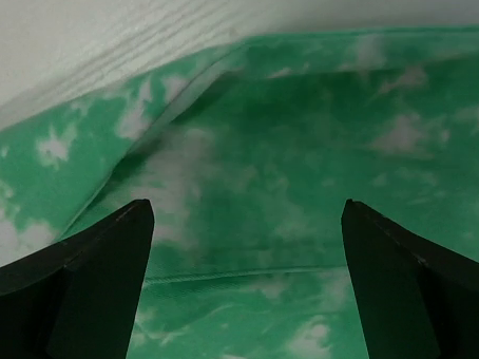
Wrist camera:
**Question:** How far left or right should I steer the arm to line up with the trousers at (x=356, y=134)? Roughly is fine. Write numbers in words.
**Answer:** right forty-eight millimetres

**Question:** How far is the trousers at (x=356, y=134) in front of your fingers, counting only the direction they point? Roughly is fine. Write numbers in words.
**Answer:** forty-four millimetres

